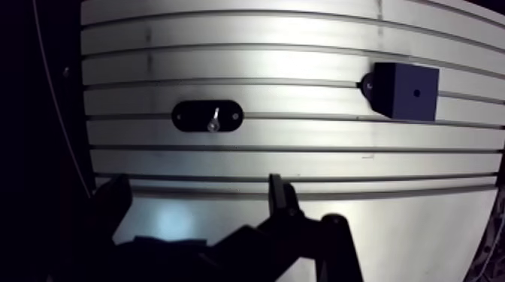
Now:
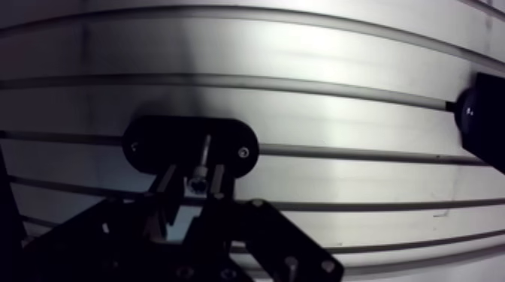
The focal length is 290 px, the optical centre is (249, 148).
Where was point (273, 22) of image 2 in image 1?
[248, 49]
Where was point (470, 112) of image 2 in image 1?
[370, 87]
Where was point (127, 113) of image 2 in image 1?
[174, 100]
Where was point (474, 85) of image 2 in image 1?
[373, 70]
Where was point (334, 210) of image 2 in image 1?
[292, 152]
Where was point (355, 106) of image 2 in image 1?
[295, 89]
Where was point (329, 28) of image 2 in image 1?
[277, 49]
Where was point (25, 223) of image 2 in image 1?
[96, 178]
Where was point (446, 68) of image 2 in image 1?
[351, 63]
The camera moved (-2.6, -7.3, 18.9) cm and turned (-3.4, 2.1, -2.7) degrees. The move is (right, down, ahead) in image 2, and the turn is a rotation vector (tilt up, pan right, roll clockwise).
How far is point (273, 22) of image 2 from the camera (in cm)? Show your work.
Match in image 1: (248, 49)
Lens distortion: too large to triangulate
Depth by eye: about 18.6 cm
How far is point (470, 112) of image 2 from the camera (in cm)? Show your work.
Match in image 1: (370, 87)
Lens distortion: too large to triangulate
Depth by eye: about 19.8 cm
